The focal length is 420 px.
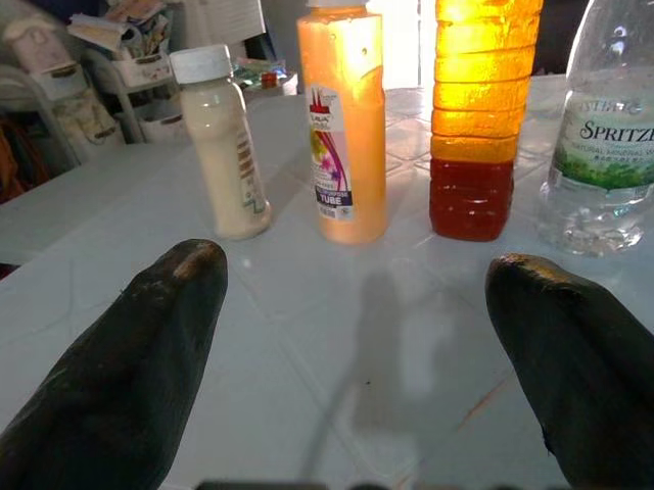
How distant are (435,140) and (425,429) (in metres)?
0.203

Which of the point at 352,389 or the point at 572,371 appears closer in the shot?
the point at 572,371

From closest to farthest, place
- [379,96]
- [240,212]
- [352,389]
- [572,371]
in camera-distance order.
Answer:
[572,371]
[352,389]
[379,96]
[240,212]

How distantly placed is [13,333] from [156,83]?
4.102 ft

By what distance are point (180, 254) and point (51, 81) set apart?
1.468 m

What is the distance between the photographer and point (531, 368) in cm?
8.1

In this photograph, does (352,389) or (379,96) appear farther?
(379,96)

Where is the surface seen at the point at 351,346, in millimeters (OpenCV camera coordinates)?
(12, 66, 265)

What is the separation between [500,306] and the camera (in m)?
0.096

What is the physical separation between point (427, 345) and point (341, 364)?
0.055 m

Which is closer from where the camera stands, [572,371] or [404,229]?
[572,371]

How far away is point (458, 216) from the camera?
337 millimetres

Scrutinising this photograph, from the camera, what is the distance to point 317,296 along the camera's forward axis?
0.310 meters

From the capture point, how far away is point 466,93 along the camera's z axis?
0.273 meters

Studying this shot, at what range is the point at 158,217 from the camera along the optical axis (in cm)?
42.6

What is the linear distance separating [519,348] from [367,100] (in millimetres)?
236

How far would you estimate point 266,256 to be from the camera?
0.360 metres

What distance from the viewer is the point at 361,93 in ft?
0.930

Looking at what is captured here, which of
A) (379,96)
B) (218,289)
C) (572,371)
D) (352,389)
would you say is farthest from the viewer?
(379,96)

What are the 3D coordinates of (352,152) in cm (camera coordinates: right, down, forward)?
(1.5, -6.7, 30.8)

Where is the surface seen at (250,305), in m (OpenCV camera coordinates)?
(-0.059, 0.046, 0.307)

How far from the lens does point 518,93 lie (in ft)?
0.859

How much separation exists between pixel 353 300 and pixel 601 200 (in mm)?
189
